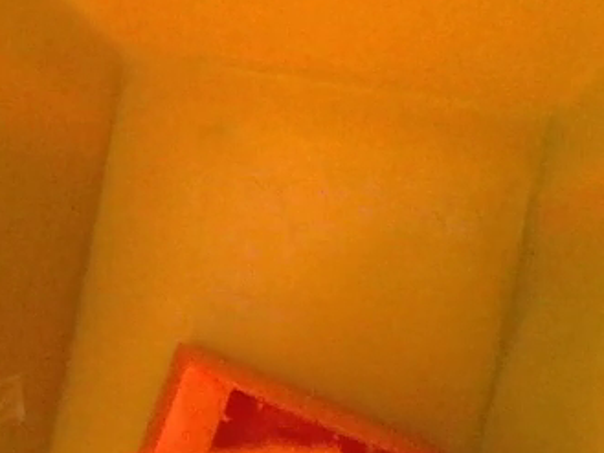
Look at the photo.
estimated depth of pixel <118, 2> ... 14 centimetres
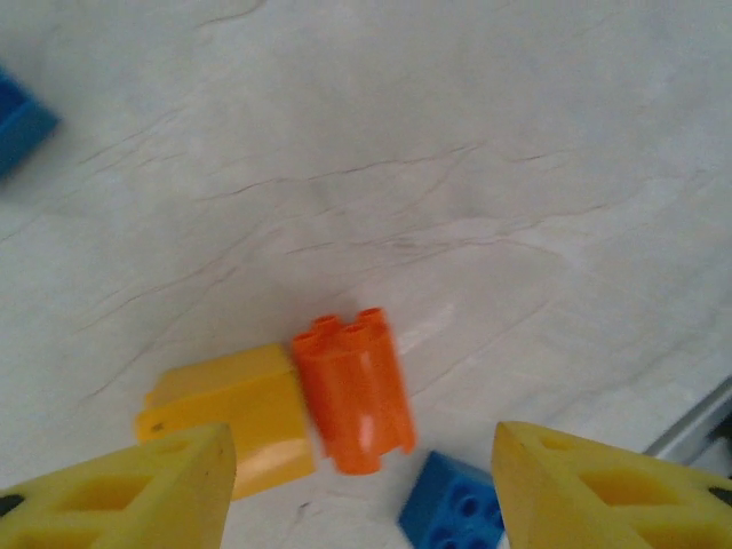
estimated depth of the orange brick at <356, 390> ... 14 centimetres
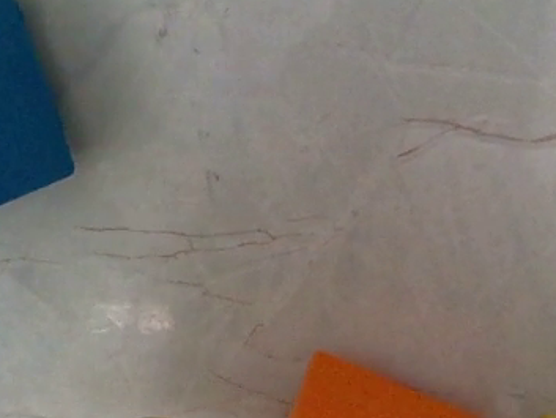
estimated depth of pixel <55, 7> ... 9 centimetres
